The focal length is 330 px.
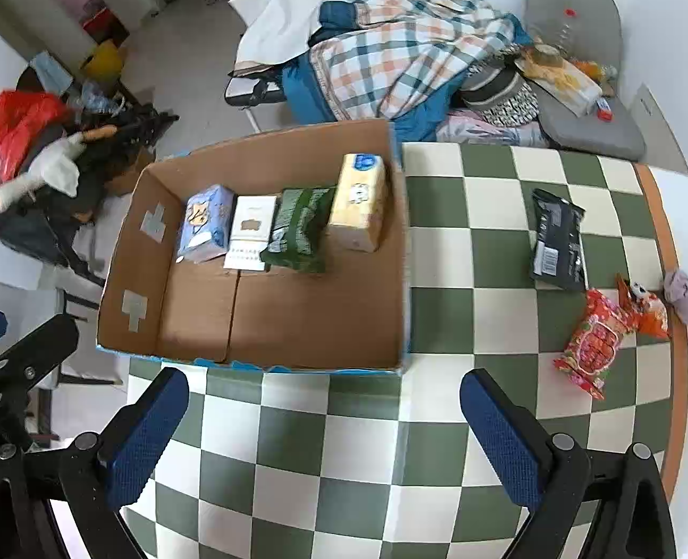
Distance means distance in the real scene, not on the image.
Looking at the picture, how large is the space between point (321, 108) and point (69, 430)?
6.435 ft

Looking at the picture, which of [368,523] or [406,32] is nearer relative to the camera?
[368,523]

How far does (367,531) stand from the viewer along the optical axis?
0.281 m

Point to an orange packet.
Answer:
(647, 311)

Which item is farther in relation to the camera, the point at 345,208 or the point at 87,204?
the point at 87,204

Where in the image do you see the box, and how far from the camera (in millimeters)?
(250, 336), 368 millimeters

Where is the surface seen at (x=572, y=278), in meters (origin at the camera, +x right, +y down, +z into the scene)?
(0.268, -0.002, 0.317)

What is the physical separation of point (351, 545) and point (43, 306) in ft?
4.555

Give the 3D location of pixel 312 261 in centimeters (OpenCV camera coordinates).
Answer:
(-3.4, -1.9, 35.4)

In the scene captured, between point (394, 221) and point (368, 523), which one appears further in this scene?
point (394, 221)

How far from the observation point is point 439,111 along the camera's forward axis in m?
0.805

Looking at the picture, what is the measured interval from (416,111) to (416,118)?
22 millimetres

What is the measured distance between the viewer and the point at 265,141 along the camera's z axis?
344 millimetres

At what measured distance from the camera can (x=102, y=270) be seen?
1422 millimetres

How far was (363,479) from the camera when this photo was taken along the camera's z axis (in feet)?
0.992

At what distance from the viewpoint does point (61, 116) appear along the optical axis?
1165 mm

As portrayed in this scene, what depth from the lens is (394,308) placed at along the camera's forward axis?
35.0cm

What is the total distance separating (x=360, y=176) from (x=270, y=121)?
4.567ft

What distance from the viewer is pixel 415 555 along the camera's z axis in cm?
26.1

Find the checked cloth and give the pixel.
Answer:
(378,473)
